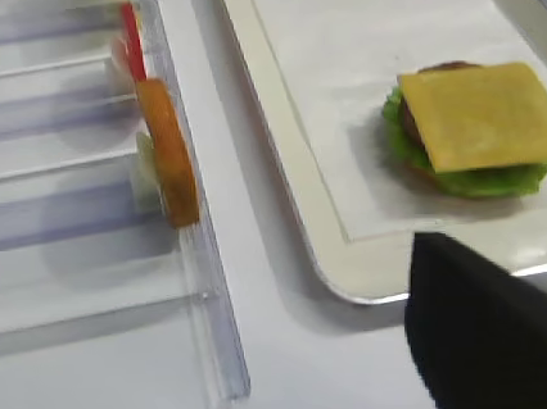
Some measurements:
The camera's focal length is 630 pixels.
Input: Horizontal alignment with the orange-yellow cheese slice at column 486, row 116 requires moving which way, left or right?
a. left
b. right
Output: b
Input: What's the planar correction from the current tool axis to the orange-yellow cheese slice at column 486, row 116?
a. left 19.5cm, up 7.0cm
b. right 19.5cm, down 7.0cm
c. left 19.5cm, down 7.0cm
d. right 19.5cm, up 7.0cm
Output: b
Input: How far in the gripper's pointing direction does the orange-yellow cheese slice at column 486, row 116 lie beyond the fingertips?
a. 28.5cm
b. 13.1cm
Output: a
